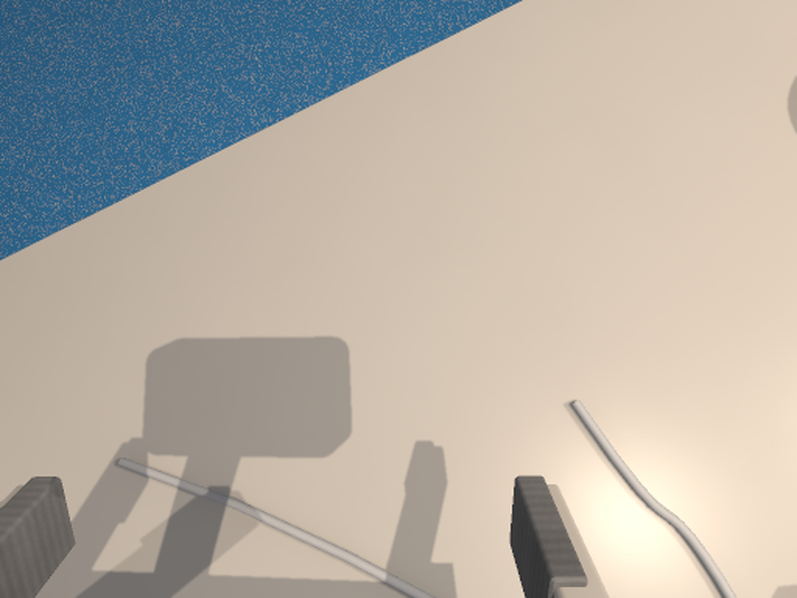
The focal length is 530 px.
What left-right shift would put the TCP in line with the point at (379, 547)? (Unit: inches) 0.6 in to the right.
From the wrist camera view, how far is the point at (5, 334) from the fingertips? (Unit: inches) 8.6 in.
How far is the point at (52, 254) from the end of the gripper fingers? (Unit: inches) 8.7 in.
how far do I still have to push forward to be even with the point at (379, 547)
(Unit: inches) 2.7 in.
